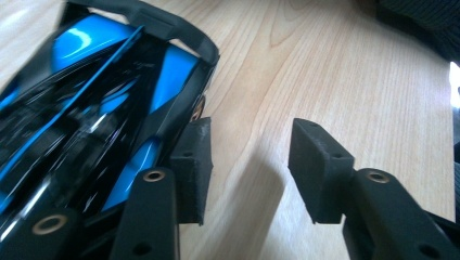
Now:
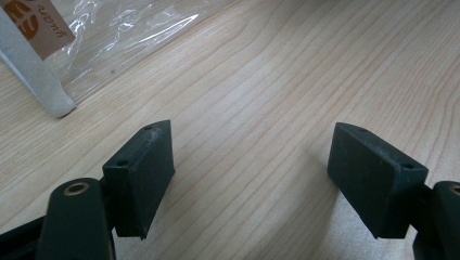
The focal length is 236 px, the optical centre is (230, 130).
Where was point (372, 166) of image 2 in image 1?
on the gripper
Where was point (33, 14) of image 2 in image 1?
out of view
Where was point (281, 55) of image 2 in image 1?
out of view
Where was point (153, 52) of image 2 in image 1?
out of view
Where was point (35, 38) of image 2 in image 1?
out of view
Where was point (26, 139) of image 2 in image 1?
out of view
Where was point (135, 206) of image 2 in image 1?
on the gripper
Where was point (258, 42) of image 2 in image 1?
out of view
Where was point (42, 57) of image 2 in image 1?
out of view
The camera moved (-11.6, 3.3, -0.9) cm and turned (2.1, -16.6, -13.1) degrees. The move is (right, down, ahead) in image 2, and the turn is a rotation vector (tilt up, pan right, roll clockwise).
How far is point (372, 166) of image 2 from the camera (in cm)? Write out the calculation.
Same point in image 1: it moves with the camera, so can't triangulate
Depth: about 6.5 cm
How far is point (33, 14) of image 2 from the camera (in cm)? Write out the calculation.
Same point in image 1: out of view, so can't triangulate
Depth: about 8.7 cm
